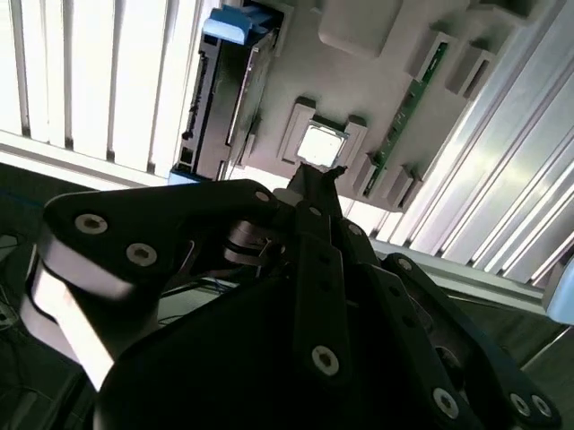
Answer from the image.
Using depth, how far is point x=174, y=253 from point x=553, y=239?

About 16.7 inches.

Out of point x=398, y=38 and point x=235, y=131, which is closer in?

Point x=235, y=131.

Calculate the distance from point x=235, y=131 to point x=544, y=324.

About 74.5 inches.

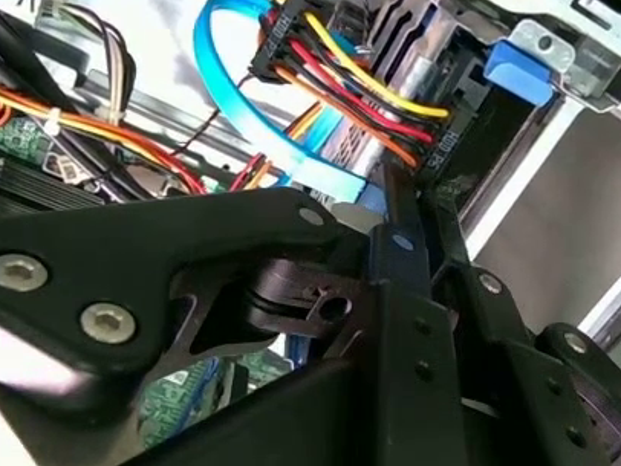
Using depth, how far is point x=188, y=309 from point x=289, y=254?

About 0.8 inches.

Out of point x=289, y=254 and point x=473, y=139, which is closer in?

Point x=289, y=254.

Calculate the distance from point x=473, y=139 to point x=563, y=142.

About 5.0 inches.

